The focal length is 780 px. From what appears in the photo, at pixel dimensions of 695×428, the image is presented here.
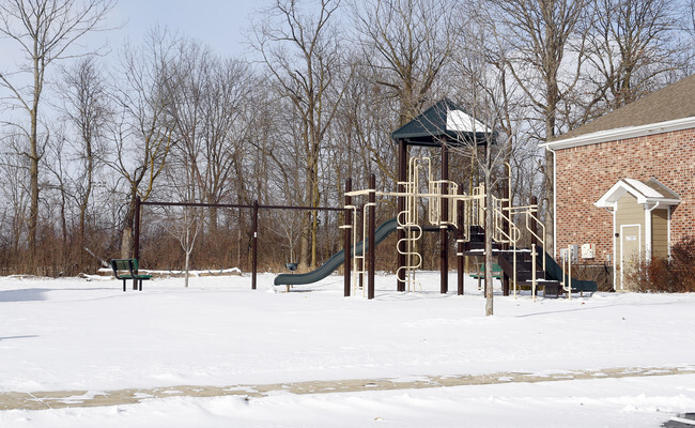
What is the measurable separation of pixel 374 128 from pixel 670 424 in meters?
35.3

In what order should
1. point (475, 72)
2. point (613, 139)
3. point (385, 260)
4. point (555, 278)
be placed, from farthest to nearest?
point (385, 260), point (613, 139), point (555, 278), point (475, 72)

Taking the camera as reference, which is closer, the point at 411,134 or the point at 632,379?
the point at 632,379

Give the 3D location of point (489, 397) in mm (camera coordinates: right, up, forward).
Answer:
(1199, -1552, 6621)

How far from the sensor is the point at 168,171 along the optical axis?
4128 centimetres

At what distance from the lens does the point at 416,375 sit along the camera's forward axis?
7.78 metres

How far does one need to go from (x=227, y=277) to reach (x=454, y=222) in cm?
1138

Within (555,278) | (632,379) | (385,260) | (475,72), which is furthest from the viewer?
(385,260)

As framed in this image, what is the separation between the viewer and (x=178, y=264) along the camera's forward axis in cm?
3391

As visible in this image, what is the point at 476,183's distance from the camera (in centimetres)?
3866

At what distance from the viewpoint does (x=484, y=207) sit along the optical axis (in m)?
19.4

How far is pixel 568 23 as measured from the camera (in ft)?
104

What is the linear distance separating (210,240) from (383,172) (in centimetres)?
935

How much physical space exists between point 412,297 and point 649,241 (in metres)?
9.06

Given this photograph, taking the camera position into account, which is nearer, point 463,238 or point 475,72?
point 475,72

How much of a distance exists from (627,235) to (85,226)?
26.1m

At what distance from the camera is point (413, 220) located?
64.4 ft

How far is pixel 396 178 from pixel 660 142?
1610 cm

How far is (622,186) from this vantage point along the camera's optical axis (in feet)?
77.5

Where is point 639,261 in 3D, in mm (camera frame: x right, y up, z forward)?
(8690, -1414, 23250)

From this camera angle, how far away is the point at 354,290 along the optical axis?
18.3 m

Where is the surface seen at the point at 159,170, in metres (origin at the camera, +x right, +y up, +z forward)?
(-9.20, 2.12, 38.38)

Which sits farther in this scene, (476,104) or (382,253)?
(382,253)
